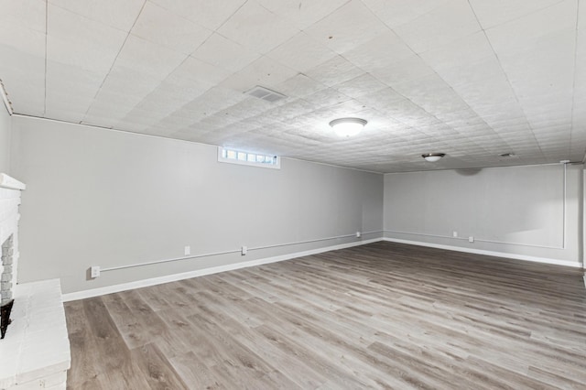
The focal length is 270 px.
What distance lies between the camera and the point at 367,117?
3.12 m

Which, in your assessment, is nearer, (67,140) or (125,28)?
(125,28)

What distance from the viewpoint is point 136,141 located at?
4.02 meters

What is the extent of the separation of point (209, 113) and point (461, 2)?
2.50 m

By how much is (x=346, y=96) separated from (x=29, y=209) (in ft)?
12.6

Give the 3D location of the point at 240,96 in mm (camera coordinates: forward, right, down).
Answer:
(2555, -494, -924)

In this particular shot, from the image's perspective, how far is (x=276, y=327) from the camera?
285cm

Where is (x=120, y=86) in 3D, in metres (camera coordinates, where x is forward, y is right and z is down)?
(2.37, -1.50, -0.95)

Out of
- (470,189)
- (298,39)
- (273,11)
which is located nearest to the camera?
(273,11)

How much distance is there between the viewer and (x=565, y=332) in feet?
9.16

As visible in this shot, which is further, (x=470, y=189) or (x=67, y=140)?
(x=470, y=189)

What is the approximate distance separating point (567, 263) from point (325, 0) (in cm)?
787

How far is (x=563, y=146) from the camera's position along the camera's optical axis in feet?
14.4

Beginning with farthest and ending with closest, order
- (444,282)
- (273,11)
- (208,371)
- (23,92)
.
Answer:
(444,282), (23,92), (208,371), (273,11)

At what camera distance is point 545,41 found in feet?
5.32

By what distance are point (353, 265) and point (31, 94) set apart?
5392 mm

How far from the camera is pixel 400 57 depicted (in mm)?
1825

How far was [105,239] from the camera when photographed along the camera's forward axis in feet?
12.3

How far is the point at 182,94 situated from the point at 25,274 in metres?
2.89

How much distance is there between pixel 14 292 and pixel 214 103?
106 inches

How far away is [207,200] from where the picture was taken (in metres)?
4.79

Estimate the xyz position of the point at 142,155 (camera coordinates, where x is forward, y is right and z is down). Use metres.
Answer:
(4.07, -2.26, -0.60)

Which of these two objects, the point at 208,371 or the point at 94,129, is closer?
the point at 208,371
